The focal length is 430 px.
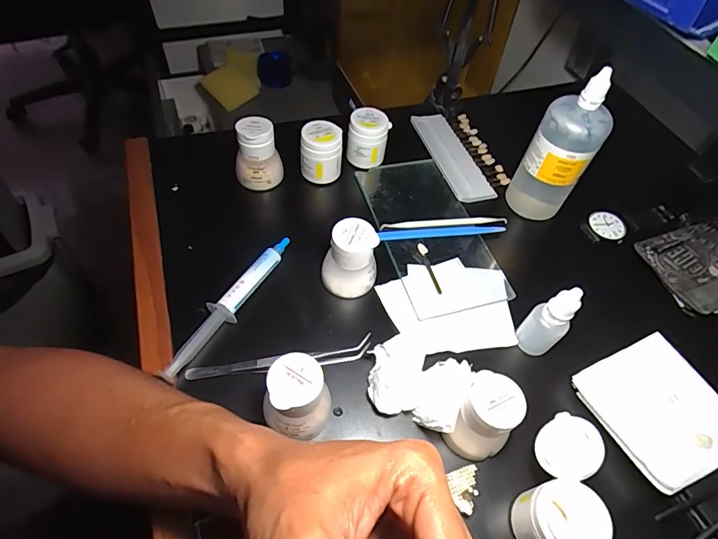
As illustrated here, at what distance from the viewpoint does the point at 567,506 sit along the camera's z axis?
0.979 ft

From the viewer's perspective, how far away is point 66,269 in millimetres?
1027

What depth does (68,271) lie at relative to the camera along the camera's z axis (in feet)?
3.39

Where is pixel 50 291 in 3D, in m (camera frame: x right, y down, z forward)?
(-0.757, 0.053, 1.044)

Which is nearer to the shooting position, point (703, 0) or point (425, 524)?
point (425, 524)

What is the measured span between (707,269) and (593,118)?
182 mm

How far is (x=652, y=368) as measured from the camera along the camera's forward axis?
351 millimetres

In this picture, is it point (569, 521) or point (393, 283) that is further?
point (393, 283)

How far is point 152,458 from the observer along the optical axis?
23.3 cm

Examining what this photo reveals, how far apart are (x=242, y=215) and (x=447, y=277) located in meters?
0.24

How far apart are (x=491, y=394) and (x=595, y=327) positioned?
0.582ft

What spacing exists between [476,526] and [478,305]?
0.18 meters

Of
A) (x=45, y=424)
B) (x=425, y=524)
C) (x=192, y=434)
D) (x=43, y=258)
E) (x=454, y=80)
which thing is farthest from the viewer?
(x=43, y=258)

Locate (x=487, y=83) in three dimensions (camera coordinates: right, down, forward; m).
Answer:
(0.217, -0.312, 0.716)

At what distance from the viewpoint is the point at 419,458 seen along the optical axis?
0.18m

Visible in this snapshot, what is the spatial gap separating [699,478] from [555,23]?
2.071ft

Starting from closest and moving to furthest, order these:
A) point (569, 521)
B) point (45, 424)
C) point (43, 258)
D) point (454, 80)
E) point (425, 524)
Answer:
point (425, 524) → point (45, 424) → point (569, 521) → point (454, 80) → point (43, 258)

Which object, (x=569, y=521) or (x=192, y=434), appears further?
(x=569, y=521)

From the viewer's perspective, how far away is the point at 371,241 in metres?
0.35

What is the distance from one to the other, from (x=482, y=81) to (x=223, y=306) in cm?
59.0

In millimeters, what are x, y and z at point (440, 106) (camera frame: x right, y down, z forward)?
(109, -216, 565)

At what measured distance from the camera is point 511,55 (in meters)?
0.68

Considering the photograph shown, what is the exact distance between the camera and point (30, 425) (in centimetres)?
26.5
